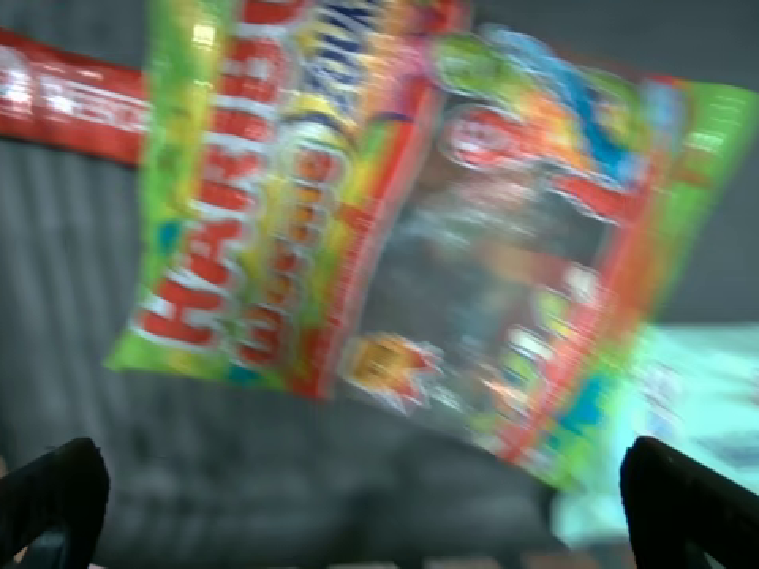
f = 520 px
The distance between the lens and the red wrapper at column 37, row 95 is 16.0 cm.
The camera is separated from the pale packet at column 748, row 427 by 17.6 cm.
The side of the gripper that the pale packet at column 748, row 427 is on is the right.
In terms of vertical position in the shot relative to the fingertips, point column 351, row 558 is further down.
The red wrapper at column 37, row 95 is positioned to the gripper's left.
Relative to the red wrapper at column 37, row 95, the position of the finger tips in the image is lower.
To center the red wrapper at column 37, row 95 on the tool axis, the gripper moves 10.4 cm to the left and 5.6 cm up.
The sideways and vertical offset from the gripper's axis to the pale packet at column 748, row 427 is 13.2 cm to the right and 4.9 cm down.
